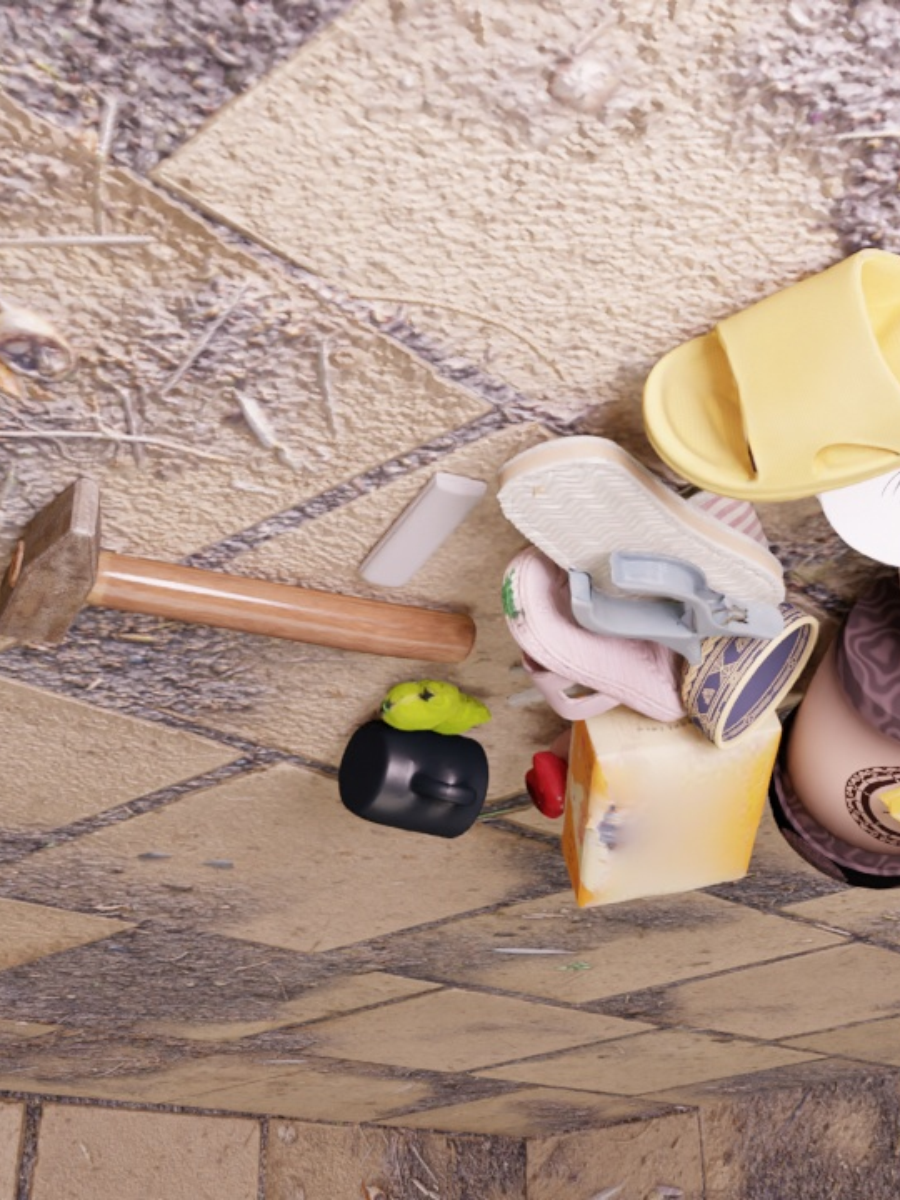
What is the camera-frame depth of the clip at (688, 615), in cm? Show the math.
Edges: (569, 571), (776, 638)
Physical size parallel to the image plane ≈ 13.3 cm
Size in pixels = √((776 - 569)² + (638 - 571)²) = 218 px
Focal length ≈ 1530 px
Depth = focal length × physical size / size in pixels = 1530 × 13.3 / 218 = 93.3 cm
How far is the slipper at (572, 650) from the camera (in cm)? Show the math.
Edges: (502, 581), (681, 718)
Physical size parallel to the image plane ≈ 15.1 cm
Size in pixels = √((681 - 502)² + (718 - 581)²) = 225 px
Depth = focal length × physical size / size in pixels = 1530 × 15.1 / 225 = 102.7 cm
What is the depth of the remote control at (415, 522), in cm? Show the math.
Edges: (466, 476), (371, 583)
Physical size parallel to the image plane ≈ 8.9 cm
Size in pixels = √((466 - 371)² + (583 - 476)²) = 143 px
Depth = focal length × physical size / size in pixels = 1530 × 8.9 / 143 = 95.2 cm
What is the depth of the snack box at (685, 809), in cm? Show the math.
Edges: (565, 803), (767, 803)
Physical size parallel to the image plane ≈ 15.6 cm
Size in pixels = 767 - 565 = 202 px
Depth = focal length × physical size / size in pixels = 1530 × 15.6 / 202 = 118.2 cm
